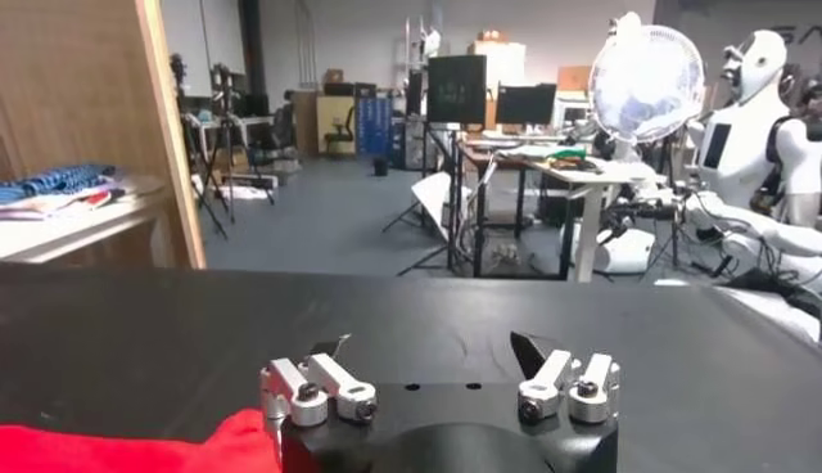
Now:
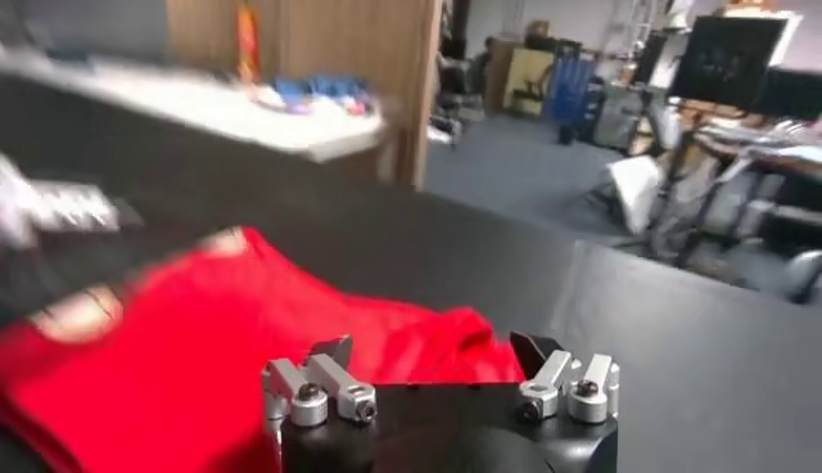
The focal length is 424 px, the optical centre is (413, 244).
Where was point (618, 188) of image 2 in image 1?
[423, 204]
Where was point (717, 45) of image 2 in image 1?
[447, 78]
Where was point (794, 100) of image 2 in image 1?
[528, 109]
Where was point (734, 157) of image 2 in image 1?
[487, 162]
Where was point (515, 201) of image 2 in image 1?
[339, 238]
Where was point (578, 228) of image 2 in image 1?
[399, 248]
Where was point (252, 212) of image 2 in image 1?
out of view
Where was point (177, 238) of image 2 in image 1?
out of view
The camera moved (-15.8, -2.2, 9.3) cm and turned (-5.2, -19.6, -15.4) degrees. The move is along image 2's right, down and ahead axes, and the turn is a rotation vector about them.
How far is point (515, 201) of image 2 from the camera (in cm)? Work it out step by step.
Same point in image 1: (339, 238)
Lens distortion: small
Corrected for the turn = (339, 238) rotated by (5.2, 19.6, 15.4) degrees = (493, 199)
Parallax in x = 493 - 515 = -22 px
Pixels from centre = 493 - 413 = 80 px
Depth = (focal length * move right - pixels from centre * move ahead) / parallax = (424 * (-15.8) - 80 * 9.3) / (-22) = (-6699.2 - 744) / (-22) = -7443.2 / (-22) = 338.3 cm
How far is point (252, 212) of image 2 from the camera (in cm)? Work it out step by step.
Same point in image 1: out of view, so can't triangulate
Estimated depth ~ 62.4 cm
